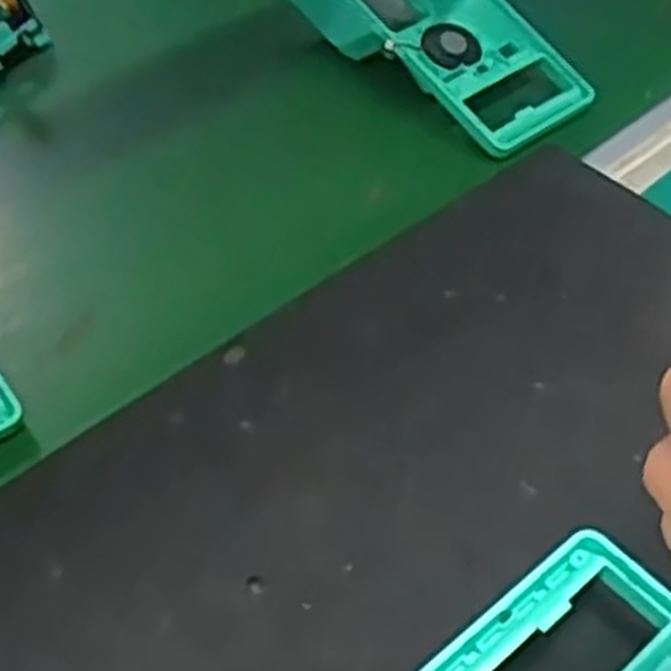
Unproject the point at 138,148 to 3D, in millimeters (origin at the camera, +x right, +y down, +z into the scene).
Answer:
(-102, -97, 541)

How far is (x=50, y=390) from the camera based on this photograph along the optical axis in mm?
459

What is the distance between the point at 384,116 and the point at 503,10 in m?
0.10

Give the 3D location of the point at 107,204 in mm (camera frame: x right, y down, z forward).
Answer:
(-112, -65, 514)

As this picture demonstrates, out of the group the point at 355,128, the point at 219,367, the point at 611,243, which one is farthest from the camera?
the point at 355,128

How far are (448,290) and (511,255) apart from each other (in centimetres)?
3.2

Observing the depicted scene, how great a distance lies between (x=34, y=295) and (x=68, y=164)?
88 mm

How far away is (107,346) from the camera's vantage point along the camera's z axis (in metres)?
0.47

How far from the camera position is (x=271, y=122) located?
55.2 cm

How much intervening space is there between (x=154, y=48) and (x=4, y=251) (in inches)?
7.29

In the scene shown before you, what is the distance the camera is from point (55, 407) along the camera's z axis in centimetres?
45.4

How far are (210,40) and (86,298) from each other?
216mm

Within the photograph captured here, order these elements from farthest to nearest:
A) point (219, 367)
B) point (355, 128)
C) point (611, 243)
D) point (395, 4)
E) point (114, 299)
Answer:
point (395, 4) > point (355, 128) > point (114, 299) > point (611, 243) > point (219, 367)

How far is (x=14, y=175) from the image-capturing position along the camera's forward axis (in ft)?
1.78

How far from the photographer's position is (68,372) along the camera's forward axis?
0.46 m

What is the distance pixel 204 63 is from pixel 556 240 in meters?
0.27

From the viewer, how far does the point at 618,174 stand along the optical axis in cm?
52.3

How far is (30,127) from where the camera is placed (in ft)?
1.87

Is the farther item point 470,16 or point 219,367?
point 470,16

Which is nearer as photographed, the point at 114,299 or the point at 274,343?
the point at 274,343

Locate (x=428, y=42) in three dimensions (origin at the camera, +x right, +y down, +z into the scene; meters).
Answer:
(0.052, -0.165, 0.568)

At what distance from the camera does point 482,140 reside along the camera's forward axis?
526mm

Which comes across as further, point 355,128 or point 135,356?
point 355,128
